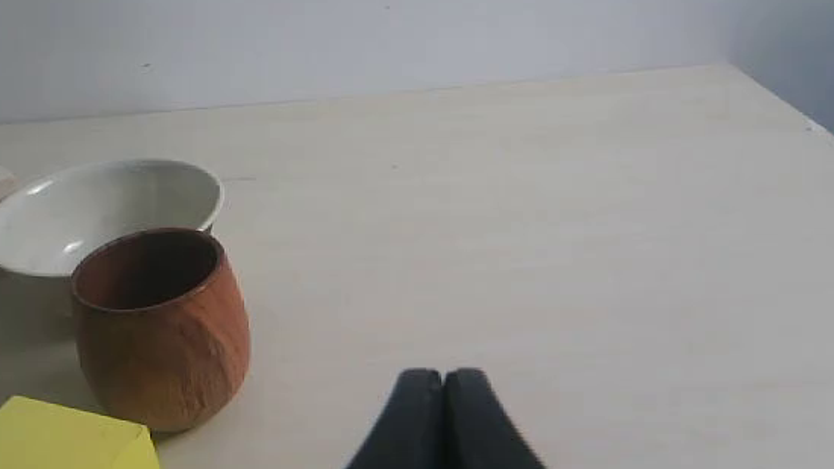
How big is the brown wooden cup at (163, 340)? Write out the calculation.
Actual size: about 10.0 cm
Opposite edges: (137, 233), (185, 428)
Size in pixels = sqrt((185 - 137)^2 + (428 - 233)^2) = 201 px
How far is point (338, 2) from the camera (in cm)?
66.1
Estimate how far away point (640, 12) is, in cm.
69.7
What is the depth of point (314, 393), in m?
0.371
